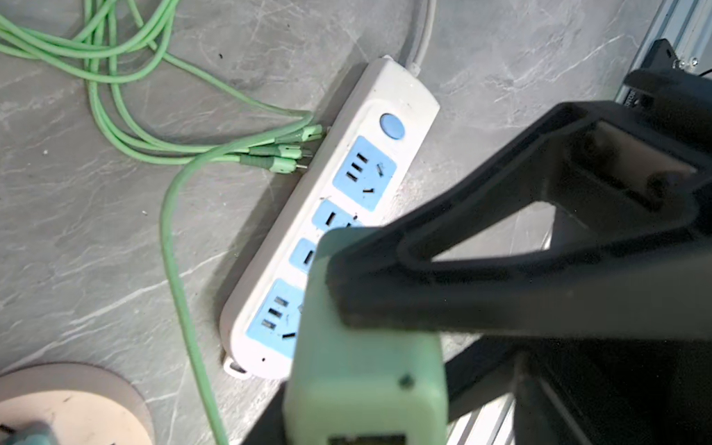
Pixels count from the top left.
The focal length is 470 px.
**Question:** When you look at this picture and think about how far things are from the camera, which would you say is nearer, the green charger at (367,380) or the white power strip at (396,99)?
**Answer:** The green charger

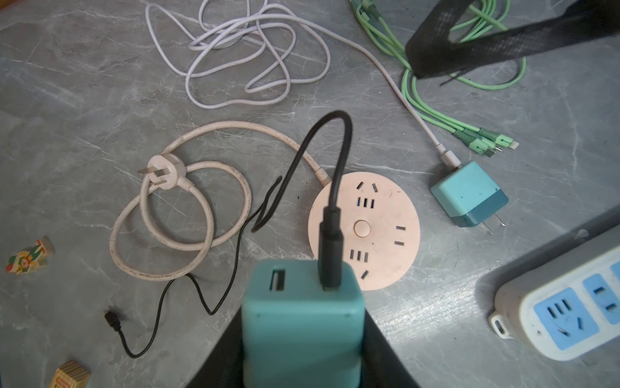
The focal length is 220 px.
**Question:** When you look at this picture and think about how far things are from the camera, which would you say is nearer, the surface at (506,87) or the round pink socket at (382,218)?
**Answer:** The round pink socket at (382,218)

